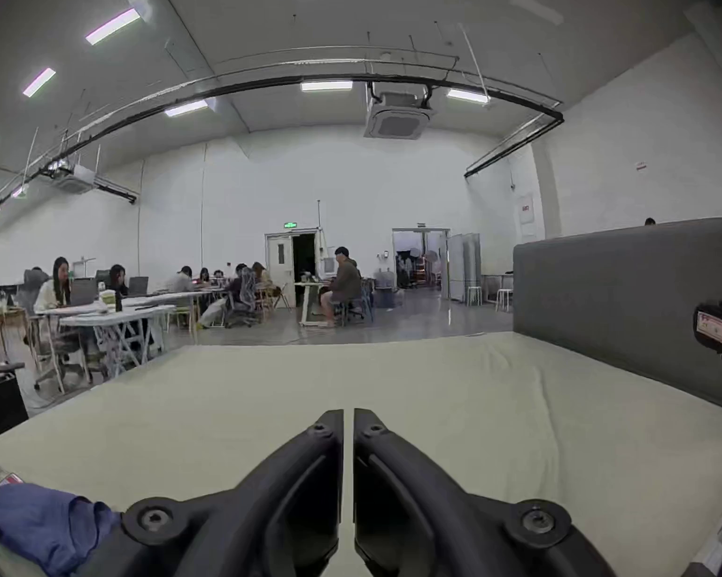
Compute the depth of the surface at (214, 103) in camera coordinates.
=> 14.2 feet
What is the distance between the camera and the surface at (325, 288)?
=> 15.6 feet
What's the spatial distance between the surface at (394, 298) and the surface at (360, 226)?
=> 7.5 feet
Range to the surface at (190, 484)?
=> 1.1 feet
